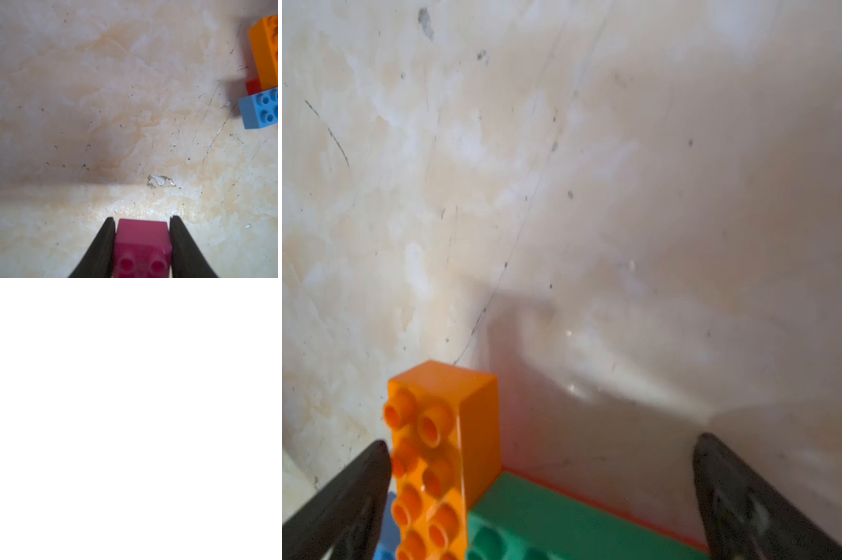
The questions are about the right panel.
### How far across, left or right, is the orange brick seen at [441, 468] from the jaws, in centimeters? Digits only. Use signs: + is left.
2.9

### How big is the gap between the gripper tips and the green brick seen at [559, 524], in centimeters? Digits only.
2.1

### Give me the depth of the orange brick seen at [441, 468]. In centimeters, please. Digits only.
9.7

